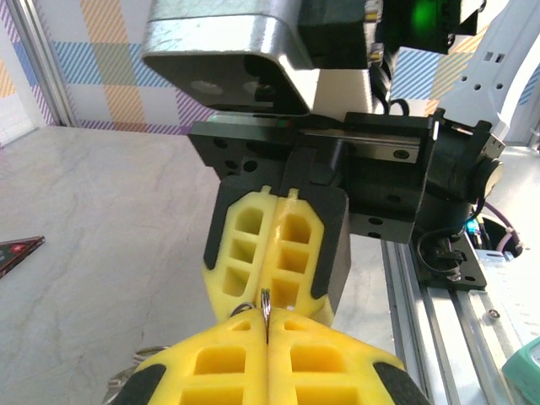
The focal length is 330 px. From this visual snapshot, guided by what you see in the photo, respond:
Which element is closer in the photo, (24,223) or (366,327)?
(366,327)

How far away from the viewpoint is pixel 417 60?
607 millimetres

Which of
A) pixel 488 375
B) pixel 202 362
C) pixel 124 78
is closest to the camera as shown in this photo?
pixel 202 362

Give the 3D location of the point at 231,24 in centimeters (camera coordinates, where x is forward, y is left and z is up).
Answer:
(7.6, 0.8, 4.2)

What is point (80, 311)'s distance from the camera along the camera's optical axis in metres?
0.34

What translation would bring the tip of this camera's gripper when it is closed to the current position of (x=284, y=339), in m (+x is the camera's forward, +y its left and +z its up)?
(-0.020, -0.004, 0.005)

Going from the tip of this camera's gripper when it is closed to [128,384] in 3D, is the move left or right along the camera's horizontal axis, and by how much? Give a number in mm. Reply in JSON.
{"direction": "left", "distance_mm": 25}

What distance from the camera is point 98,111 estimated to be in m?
0.79

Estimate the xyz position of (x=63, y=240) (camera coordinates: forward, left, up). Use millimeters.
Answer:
(426, 261, -48)

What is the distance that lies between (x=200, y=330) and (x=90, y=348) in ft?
0.33

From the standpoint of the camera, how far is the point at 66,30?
2.285 ft

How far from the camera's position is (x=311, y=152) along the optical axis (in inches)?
4.97

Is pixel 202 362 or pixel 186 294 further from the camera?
pixel 186 294

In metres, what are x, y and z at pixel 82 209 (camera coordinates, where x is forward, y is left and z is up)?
(0.480, 0.267, -0.009)

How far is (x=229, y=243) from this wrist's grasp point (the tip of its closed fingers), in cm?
4.3

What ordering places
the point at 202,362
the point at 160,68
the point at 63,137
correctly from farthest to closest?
the point at 63,137
the point at 160,68
the point at 202,362

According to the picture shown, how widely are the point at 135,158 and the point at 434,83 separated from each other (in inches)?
22.85

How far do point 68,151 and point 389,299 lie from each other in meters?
0.62

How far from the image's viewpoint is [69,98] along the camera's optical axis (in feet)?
2.57

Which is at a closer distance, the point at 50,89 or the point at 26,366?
the point at 26,366

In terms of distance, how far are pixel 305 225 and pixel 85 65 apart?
80.5 centimetres

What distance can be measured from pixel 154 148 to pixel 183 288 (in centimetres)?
37.2

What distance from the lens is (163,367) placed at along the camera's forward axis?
0.207 feet

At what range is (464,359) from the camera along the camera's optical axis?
0.29 m

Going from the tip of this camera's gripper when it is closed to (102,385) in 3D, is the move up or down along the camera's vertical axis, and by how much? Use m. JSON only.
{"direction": "down", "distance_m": 0.118}

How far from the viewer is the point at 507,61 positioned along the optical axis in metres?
0.31

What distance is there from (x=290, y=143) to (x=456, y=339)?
289 mm
